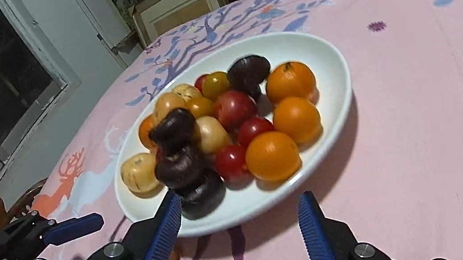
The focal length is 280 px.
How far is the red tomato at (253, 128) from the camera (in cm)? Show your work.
Actual size ≈ 3.0 cm
Edges: (237, 139), (268, 119)
Size in the image = √((268 − 237)² + (139 − 119)²) = 37 px
Distance = focal length × actual size / size in the image = 280 × 3.0 / 37 = 22.7 cm
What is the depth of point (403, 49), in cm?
24.5
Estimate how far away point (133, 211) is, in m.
0.221
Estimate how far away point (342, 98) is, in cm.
19.4
